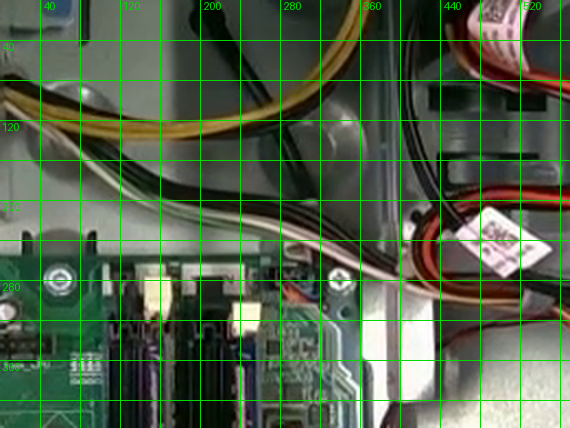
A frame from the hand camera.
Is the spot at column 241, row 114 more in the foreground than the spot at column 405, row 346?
yes

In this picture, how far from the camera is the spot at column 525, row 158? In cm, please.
approximately 25.4cm

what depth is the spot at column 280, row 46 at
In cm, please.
approximately 24.6cm

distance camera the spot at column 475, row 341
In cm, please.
approximately 25.9cm

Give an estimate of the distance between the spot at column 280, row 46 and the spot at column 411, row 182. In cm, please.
approximately 5.2cm

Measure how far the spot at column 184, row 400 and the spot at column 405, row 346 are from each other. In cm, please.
approximately 6.4cm

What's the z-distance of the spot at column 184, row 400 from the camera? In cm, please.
approximately 21.6cm

